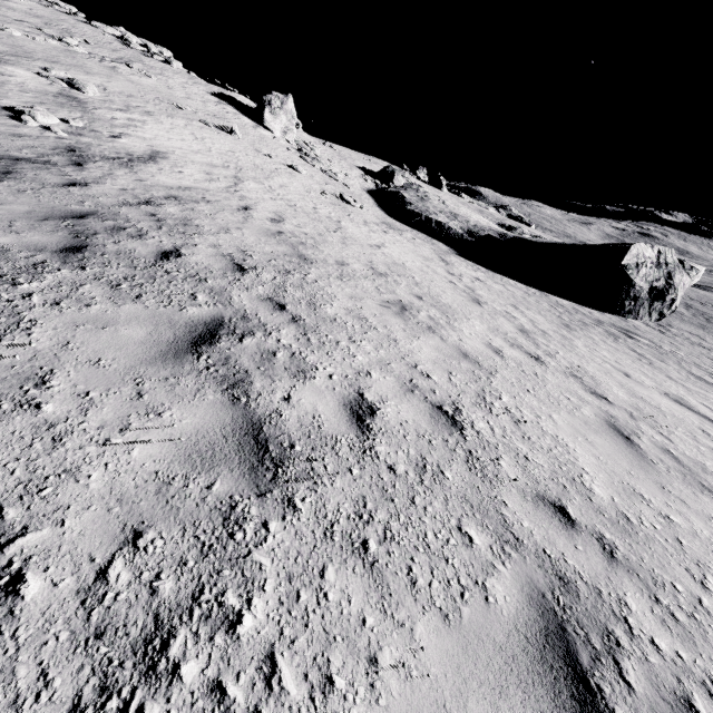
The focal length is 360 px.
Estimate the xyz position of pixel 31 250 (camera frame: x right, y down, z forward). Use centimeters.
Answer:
(-410, -134, 450)

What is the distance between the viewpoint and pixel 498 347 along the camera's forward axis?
7.02 metres

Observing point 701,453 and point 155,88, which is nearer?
point 701,453

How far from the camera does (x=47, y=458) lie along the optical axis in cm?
229

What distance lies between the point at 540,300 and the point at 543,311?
500 centimetres

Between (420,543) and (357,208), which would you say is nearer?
(420,543)

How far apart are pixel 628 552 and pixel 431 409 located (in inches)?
82.1

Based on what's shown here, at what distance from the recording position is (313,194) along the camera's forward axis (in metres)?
19.5

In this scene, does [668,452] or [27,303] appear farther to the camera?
[668,452]

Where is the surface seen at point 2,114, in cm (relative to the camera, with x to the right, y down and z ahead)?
(-1029, -705, 1038)

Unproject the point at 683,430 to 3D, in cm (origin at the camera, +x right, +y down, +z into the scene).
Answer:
(570, 129, 622)

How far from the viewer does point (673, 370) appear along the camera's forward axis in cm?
1192

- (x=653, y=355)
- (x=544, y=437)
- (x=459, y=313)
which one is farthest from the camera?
(x=653, y=355)

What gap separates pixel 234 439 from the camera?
2865 mm

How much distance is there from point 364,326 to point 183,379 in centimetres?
294

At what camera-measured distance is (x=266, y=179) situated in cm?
1714

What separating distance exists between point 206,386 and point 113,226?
4503mm

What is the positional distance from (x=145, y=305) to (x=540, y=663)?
474 cm

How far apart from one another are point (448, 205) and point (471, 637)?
34058 millimetres

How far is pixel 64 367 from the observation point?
2982 mm

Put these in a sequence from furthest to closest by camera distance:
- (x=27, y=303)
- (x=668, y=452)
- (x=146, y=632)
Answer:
(x=668, y=452)
(x=27, y=303)
(x=146, y=632)

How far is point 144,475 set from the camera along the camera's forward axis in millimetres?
2387

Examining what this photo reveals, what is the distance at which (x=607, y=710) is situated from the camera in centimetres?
201
